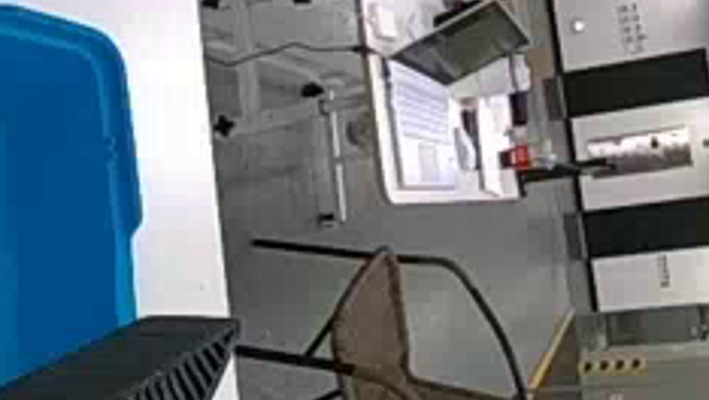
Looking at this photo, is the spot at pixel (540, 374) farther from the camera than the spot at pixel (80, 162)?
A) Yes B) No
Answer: A) Yes
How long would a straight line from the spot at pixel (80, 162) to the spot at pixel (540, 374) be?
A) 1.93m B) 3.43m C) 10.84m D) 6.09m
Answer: D) 6.09m
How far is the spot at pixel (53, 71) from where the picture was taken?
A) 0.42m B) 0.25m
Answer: A) 0.42m
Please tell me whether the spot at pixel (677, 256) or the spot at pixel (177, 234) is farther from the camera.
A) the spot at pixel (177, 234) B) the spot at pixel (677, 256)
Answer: B) the spot at pixel (677, 256)
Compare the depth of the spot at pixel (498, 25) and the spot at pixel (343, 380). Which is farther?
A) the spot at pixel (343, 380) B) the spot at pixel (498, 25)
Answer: A) the spot at pixel (343, 380)
